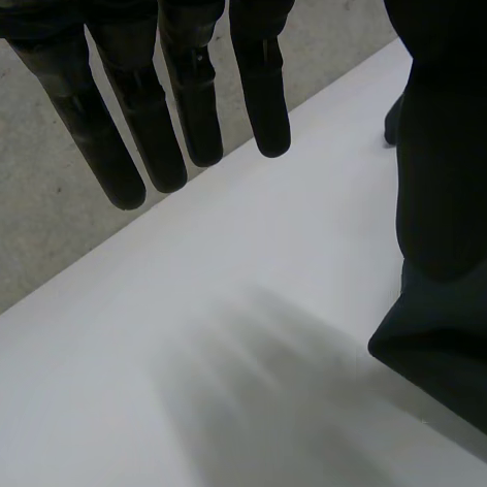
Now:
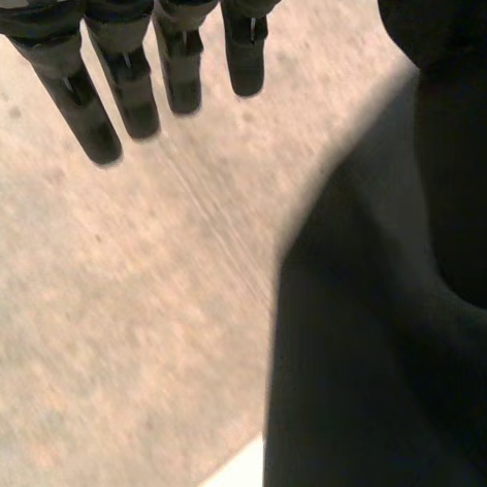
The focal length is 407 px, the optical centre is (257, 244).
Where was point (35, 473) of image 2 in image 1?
out of view
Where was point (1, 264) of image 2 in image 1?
out of view
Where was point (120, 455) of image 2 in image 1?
[35, 210]
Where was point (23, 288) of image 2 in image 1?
out of view
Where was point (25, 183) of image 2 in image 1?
out of view
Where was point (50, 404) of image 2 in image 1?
out of view
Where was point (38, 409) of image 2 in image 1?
out of view
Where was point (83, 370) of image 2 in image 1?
out of view
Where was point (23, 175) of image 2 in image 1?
out of view
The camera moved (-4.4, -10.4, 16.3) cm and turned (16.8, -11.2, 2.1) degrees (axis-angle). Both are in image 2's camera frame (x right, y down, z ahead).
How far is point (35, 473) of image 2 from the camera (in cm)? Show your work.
Match in image 1: out of view, so can't triangulate
Depth ≈ 43.9 cm
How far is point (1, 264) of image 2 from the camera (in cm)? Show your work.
Match in image 1: out of view, so can't triangulate
Depth ≈ 44.4 cm
